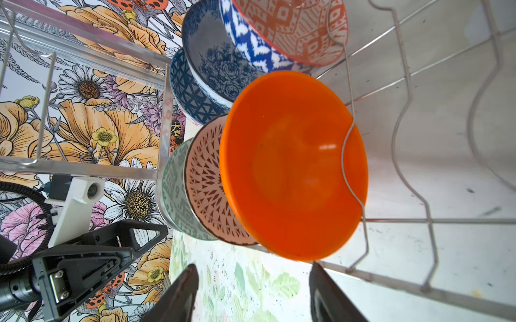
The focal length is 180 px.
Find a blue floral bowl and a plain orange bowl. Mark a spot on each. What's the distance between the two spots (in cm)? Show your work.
Blue floral bowl: pixel (223, 73), depth ≈ 22.2 cm
Plain orange bowl: pixel (269, 139), depth ≈ 13.7 cm
Offset in the image plane ≈ 10.3 cm
Depth offset = 22.2 - 13.7 = 8.5 cm
Total distance = sqrt(offset in the image plane^2 + depth offset^2) = sqrt(10.3^2 + 8.5^2) = 13.4 cm
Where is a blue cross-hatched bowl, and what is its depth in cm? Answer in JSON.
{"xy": [199, 109], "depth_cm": 20.9}
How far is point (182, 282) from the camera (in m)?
0.079
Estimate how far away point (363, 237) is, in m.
0.171
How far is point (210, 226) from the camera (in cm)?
14.4
